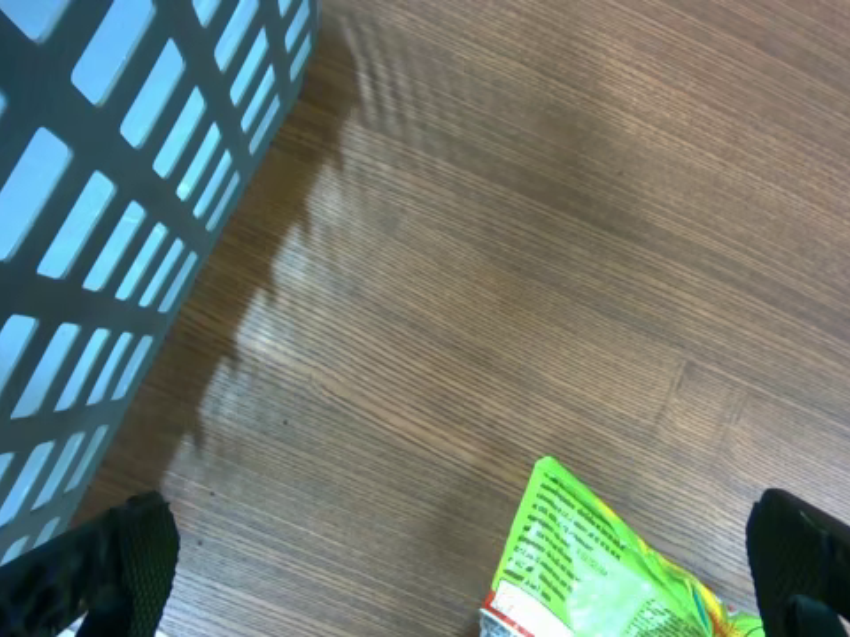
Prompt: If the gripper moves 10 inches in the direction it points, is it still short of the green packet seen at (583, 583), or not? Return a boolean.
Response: false

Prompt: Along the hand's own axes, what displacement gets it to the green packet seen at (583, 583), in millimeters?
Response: right 52 / down 141 / forward 104

